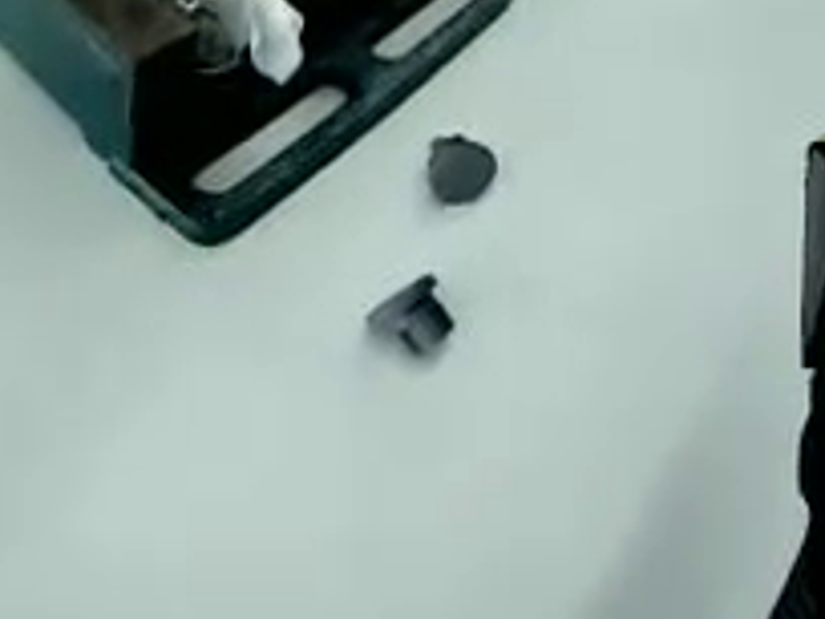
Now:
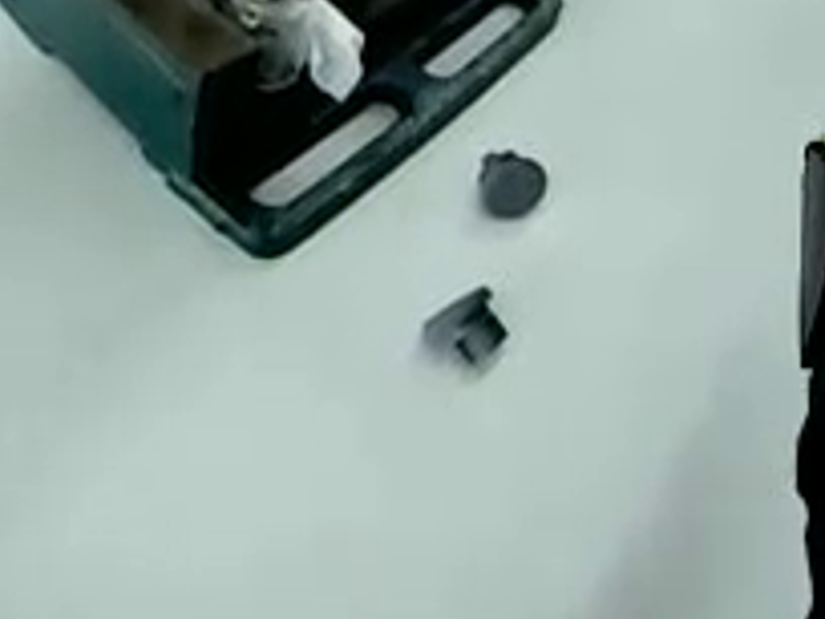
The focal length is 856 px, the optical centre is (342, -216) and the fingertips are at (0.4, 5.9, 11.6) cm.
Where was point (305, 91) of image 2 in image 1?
[246, 74]
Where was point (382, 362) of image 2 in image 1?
[328, 353]
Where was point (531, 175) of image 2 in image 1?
[480, 160]
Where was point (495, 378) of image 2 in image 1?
[445, 369]
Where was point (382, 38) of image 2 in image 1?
[330, 20]
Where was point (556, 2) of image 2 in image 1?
out of view
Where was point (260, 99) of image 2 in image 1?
[201, 83]
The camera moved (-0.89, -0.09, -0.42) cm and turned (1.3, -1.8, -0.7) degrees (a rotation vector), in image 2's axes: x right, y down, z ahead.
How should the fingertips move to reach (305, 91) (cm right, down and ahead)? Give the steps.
In image 1: (246, 74)
Lens distortion: small
Corrected for the turn = (246, 74) rotated by (-1.3, 1.8, 0.7) degrees = (269, 94)
Parallax in x = 269 - 305 = -36 px
Pixels from centre = 269 - 342 = -73 px
Depth = (focal length * move right - pixels from centre * move ahead) / parallax = (856 * (-0.89) - (-73) * (-0.42)) / (-36) = (-761.84 - 30.66) / (-36) = -792.5 / (-36) = 22.0 cm
Right of the camera ≈ -1.0 cm
Down from the camera ≈ 8.3 cm
Offset = (right, down, depth) - fingertips = (-1.0, 8.3, 22.0) - (0.4, 5.9, 11.6) = (-1.4, 2.4, 10.4) cm
Between the fingers? no
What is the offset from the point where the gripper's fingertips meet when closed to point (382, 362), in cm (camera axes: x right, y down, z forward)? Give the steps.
In image 1: (328, 353)
Lens distortion: too large to triangulate
Depth ≈ 16.3 cm
Right of the camera ≈ 0.9 cm
Down from the camera ≈ 13.2 cm
Offset = (right, down, depth) - fingertips = (0.9, 13.2, 16.3) - (0.4, 5.9, 11.6) = (0.5, 7.3, 4.7) cm
Between the fingers? no
